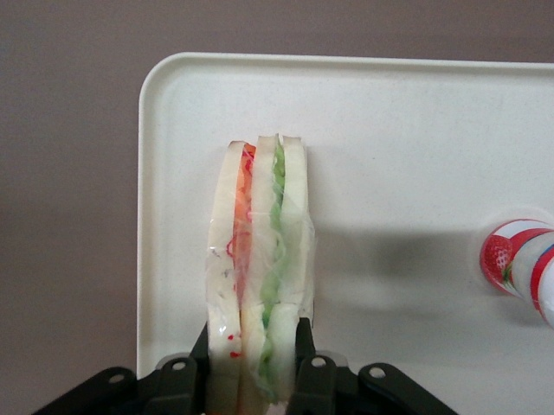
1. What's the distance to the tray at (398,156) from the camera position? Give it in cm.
Approx. 21.7 cm.
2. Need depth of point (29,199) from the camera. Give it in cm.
Approx. 25.2 cm.
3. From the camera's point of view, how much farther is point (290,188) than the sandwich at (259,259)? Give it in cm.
Approx. 2.6 cm.
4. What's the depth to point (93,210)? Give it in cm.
Approx. 24.8 cm.
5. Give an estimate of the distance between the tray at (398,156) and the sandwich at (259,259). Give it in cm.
Approx. 12.2 cm.
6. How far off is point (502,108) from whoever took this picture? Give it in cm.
Approx. 20.7 cm.
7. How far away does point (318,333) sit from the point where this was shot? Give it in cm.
Approx. 23.6 cm.
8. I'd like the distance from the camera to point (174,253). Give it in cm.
Approx. 24.1 cm.
